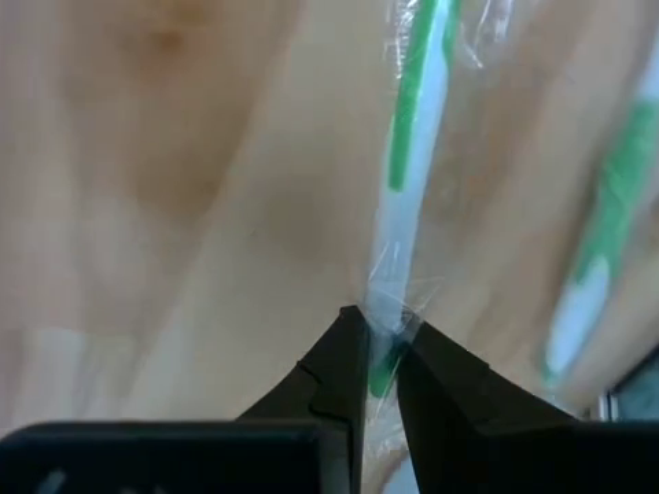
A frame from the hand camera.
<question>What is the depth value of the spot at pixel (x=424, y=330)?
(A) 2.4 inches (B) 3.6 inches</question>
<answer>(B) 3.6 inches</answer>
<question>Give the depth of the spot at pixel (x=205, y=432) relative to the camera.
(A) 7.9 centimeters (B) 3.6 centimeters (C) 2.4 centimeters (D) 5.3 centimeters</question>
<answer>(B) 3.6 centimeters</answer>
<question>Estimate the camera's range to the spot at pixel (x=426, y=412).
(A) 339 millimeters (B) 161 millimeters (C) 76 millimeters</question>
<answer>(C) 76 millimeters</answer>
